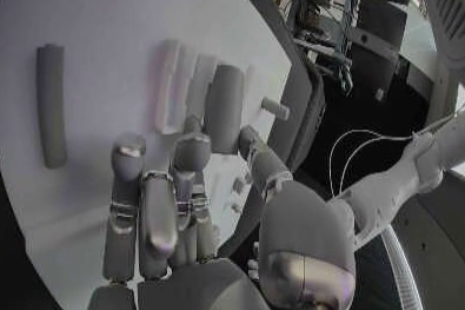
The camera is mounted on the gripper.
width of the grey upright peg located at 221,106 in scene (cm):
3.1
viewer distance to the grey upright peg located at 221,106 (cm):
12.4
